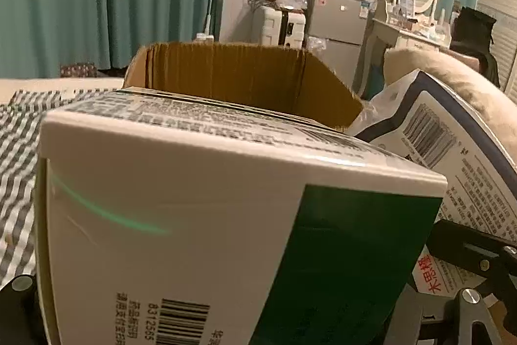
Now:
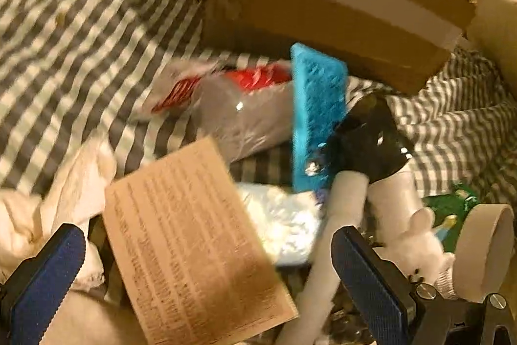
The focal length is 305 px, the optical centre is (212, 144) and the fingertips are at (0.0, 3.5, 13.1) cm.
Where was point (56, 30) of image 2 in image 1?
[8, 249]
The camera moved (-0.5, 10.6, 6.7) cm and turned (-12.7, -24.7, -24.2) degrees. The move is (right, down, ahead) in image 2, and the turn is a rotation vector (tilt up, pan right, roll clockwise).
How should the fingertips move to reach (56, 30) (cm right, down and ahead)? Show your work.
Same point in image 1: (8, 249)
Lens distortion: too large to triangulate
Estimated depth ≈ 22.6 cm
Right of the camera ≈ -13.5 cm
Down from the camera ≈ -9.9 cm
From the fingertips = (right, down, depth) - fingertips = (-13.5, -9.9, 22.6) - (0.0, 3.5, 13.1) = (-13.5, -13.4, 9.5) cm
Between the fingers? no
